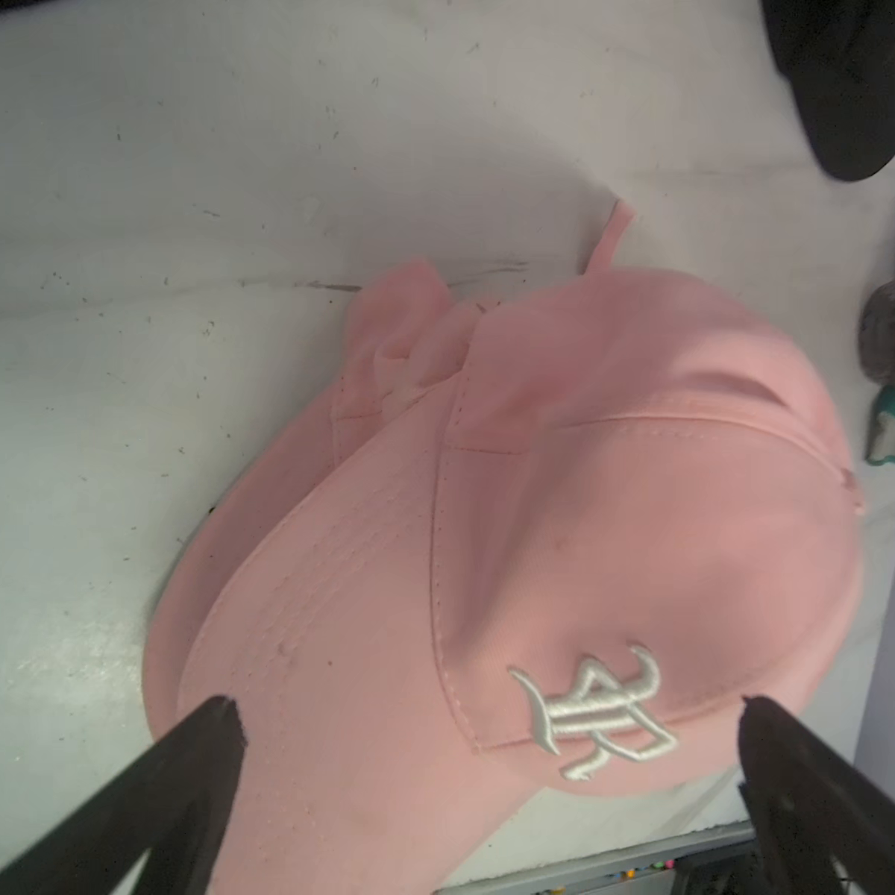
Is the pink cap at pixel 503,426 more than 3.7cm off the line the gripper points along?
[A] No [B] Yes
[A] No
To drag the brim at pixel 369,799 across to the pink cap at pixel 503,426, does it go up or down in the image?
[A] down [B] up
[B] up
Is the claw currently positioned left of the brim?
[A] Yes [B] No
[B] No
